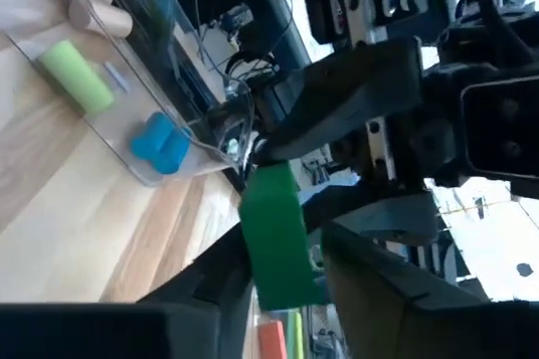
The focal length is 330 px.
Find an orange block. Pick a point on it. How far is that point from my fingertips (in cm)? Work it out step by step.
Where the fingertips would meet: at (292, 235), depth ≈ 10.9 cm
Orange block: at (270, 330), depth ≈ 45.0 cm
Ahead = object depth - fingertip depth = 45.0 - 10.9 = 34.1 cm
Right of the fingertips ≈ 0.2 cm
Down from the fingertips ≈ 19.0 cm
Total distance = √(ahead² + right² + down²) = √(34.1² + 0.2² + 19.0²) = 39.0 cm
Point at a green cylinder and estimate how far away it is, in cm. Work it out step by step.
Pixel: (64, 62)
Edge pixels: (65, 89), (90, 68)
Apparent size = √((90 - 65)² + (89 - 68)²) = 33 px
Real size ≈ 2.7 cm
Depth = focal length · real size / apparent size = 330 · 2.7 / 33 = 27.0 cm
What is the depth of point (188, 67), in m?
0.49
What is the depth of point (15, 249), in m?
0.21
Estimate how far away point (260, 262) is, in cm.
8.6
